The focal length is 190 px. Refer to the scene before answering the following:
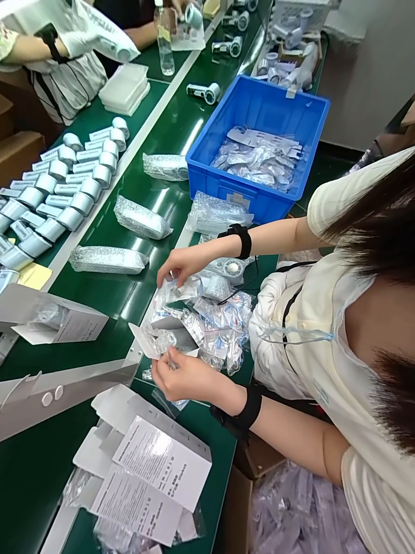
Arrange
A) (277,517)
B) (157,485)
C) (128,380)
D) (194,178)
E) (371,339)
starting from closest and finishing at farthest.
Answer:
1. (371,339)
2. (157,485)
3. (128,380)
4. (194,178)
5. (277,517)

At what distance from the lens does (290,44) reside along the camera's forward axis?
869 mm

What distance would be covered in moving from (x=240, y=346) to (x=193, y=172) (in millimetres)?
528

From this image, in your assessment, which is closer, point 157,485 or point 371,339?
point 371,339

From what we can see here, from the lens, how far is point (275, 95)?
670 millimetres

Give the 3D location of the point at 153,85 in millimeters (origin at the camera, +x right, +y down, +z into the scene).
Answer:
(-256, -910, 900)

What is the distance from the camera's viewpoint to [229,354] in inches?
20.04

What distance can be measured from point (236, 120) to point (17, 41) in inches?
28.41

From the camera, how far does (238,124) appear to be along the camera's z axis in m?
0.783

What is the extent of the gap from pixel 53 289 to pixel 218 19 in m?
1.526

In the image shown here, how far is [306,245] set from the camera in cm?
40.3

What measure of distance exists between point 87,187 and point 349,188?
72.7 cm

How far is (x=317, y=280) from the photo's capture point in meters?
0.258

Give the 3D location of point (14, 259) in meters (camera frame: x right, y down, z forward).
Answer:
(-0.559, -0.051, 0.546)

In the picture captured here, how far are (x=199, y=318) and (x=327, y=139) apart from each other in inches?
70.96

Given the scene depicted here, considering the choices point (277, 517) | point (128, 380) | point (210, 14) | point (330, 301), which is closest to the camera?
point (330, 301)

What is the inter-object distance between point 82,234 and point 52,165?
0.918ft

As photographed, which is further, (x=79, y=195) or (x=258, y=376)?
(x=79, y=195)

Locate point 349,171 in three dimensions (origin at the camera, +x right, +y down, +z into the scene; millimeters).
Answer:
(1282, -950, 1702)

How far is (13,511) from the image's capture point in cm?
60.4

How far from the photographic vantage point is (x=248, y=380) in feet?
1.722

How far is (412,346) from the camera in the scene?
15.6 cm

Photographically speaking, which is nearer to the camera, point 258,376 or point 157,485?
point 157,485
